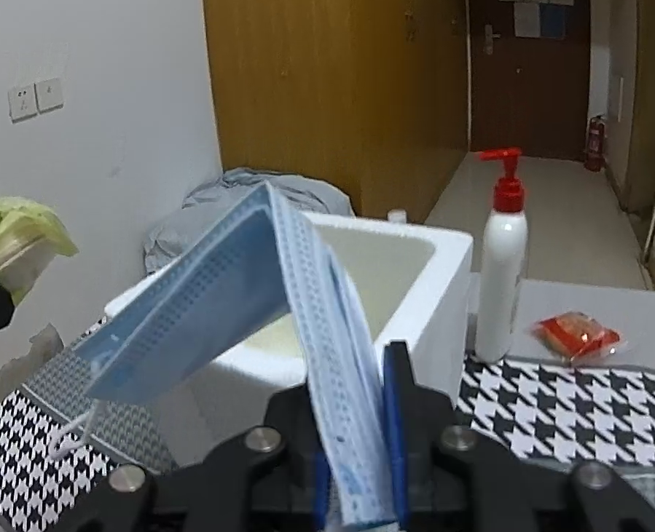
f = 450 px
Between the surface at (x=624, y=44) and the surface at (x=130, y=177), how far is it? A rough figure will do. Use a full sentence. The distance of the surface at (x=130, y=177) from the surface at (x=624, y=44) is about 10 ft.
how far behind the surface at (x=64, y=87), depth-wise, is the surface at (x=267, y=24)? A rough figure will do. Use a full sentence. Along the optical axis, the surface at (x=267, y=24) lies beyond the surface at (x=64, y=87) by 1 ft.
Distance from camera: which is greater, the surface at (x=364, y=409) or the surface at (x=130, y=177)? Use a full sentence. Out of the surface at (x=364, y=409) and the surface at (x=130, y=177), the one further from the camera is the surface at (x=130, y=177).
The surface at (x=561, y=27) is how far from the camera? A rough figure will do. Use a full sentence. In this image, the depth of the surface at (x=561, y=27) is roughly 9 ft.
